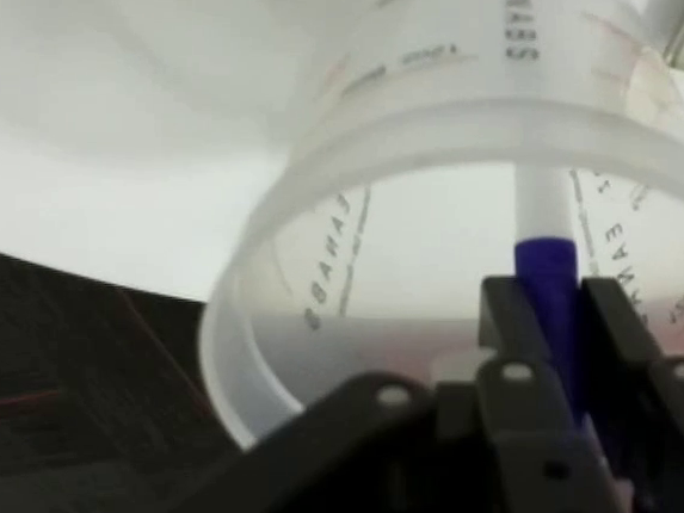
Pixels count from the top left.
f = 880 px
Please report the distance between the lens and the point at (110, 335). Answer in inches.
It's roughly 59.5 in from the lens.

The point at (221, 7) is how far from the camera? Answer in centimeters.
Approximately 22.0 cm.

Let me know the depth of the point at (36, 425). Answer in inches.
The depth is 67.6 in.

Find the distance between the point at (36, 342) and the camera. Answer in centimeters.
154.0 cm, roughly.

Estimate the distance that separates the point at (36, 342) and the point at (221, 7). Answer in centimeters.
Roughly 142.5 cm in a straight line.

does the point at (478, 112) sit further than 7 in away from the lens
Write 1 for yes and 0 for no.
0

